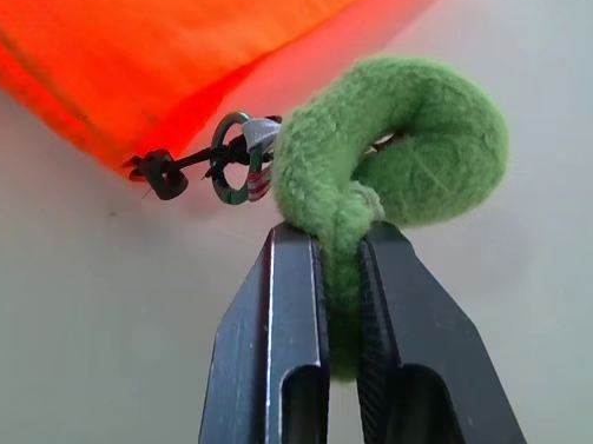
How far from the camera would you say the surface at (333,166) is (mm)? 87 mm
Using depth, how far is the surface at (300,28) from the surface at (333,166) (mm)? 102 mm
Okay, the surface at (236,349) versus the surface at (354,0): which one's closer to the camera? the surface at (236,349)
